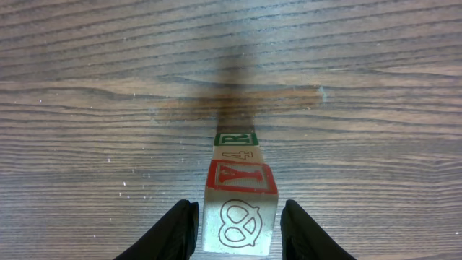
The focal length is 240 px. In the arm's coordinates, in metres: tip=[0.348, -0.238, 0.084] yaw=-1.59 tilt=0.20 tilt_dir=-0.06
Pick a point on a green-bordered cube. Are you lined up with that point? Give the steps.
Green-bordered cube: at (234, 139)
Going straight down, the gripper lands at: (229, 213)
Gap right in the image ≈ 0.004 m
Gap up in the image ≈ 0.010 m
Image right, in the arm's axes = (cos(yaw), sin(yaw)) = (cos(-1.59), sin(-1.59)) = (-0.019, -1.000)
Image up, in the arm's axes = (-sin(yaw), cos(yaw)) = (1.000, -0.019)
Move = gap right × image right + gap up × image up = 0.004 × (-0.019, -1.000) + 0.010 × (1.000, -0.019) = (0.010, -0.004) m
New position = tip + move = (0.348, -0.238) + (0.010, -0.004) = (0.358, -0.242) m
Distance to move = √(0.010² + (-0.004)²) = 0.011 m
Lined up (within 0.02 m)? 0.011 < 0.02, so yes
